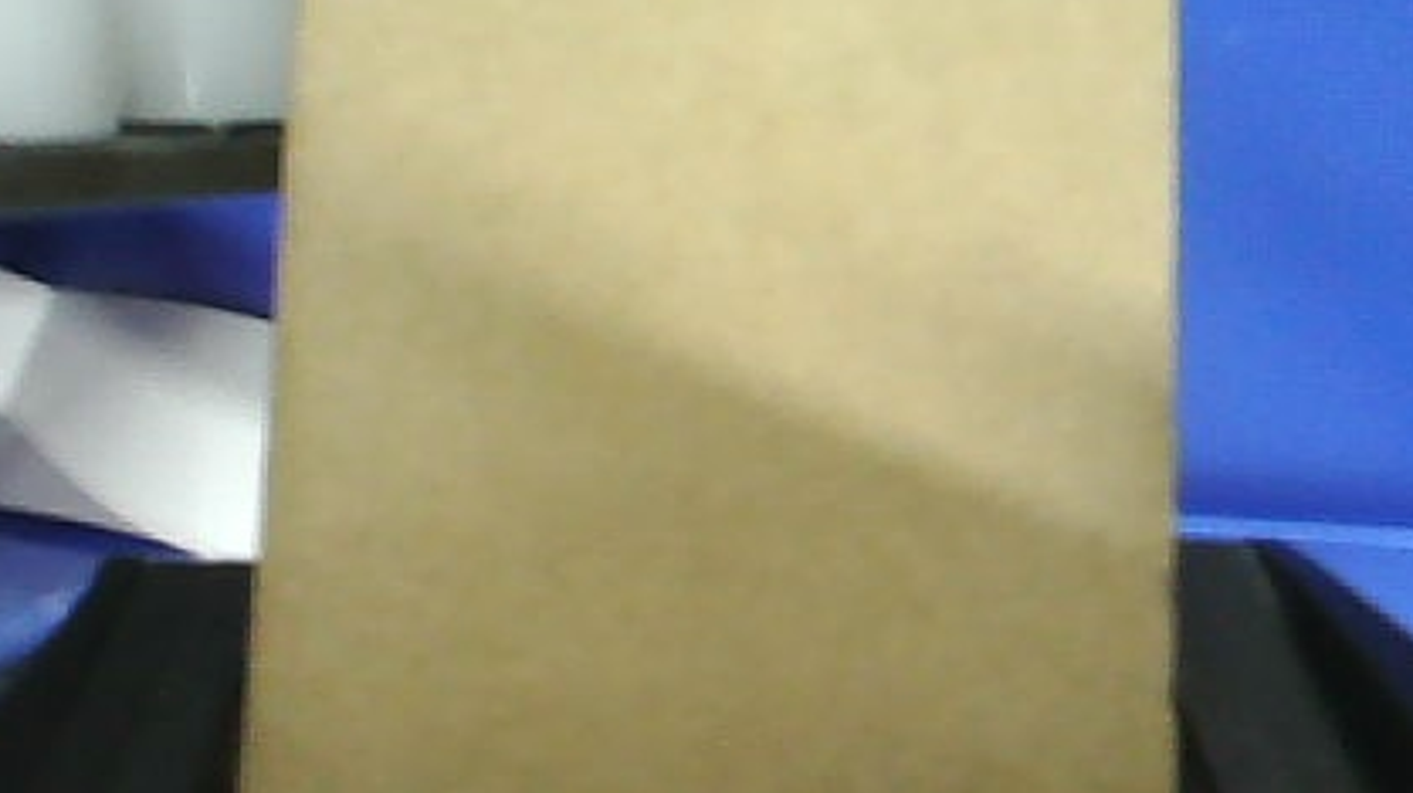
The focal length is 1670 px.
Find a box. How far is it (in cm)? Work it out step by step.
Pixel: (730, 191)
Edge pixels: (287, 258), (1174, 263)
Apparent span = √((1174 - 287)² + (263 - 258)²) = 887 px
True span ≈ 4.5 cm
Distance from the camera = focal length × true span / apparent span = 1670 × 4.5 / 887 = 8.5 cm
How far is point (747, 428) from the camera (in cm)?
8.4
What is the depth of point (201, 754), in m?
0.081
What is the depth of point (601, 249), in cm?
8.4
